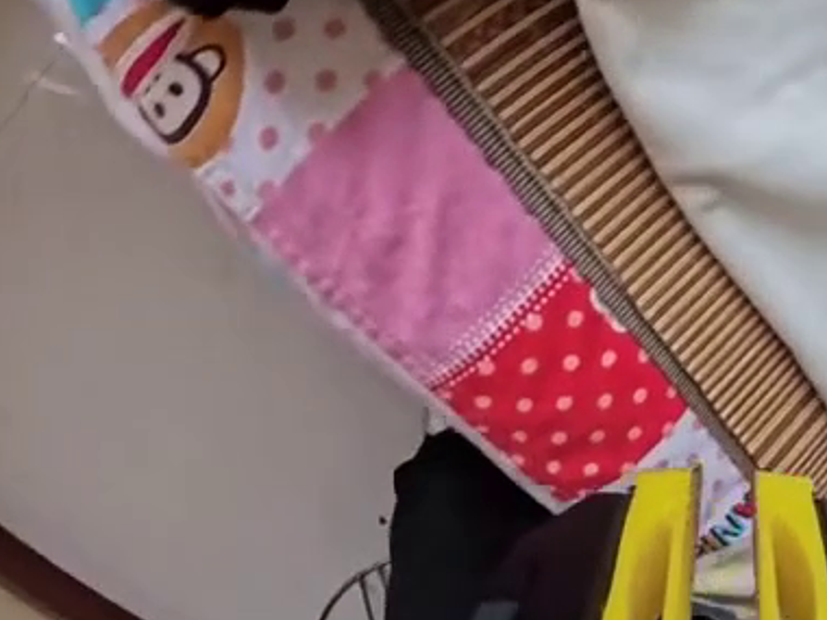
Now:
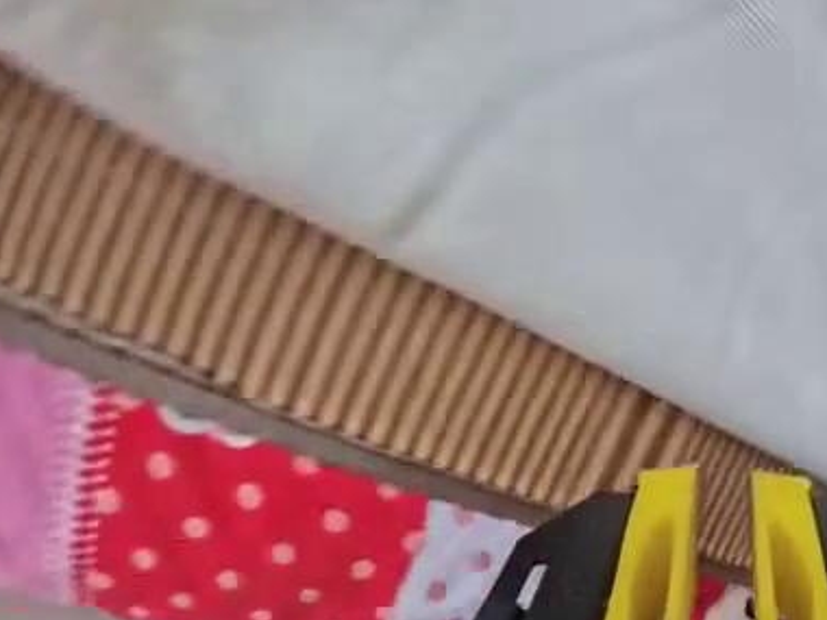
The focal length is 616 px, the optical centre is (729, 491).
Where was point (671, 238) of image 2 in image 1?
out of view
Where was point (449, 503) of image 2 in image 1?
[695, 415]
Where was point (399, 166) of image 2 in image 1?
[756, 226]
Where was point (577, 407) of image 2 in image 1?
[773, 391]
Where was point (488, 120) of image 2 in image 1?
[797, 222]
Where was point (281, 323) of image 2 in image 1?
[669, 276]
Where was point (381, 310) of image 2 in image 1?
[713, 293]
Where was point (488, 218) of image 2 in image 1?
[782, 269]
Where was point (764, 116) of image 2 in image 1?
out of view
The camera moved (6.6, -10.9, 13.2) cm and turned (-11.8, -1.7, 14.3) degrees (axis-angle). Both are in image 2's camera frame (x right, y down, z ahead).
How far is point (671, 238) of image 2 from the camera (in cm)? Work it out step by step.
Match in image 1: out of view, so can't triangulate
Estimated depth ≈ 19.5 cm
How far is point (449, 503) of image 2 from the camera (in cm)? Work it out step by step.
Match in image 1: (695, 415)
Lens distortion: too large to triangulate
Estimated depth ≈ 19.3 cm
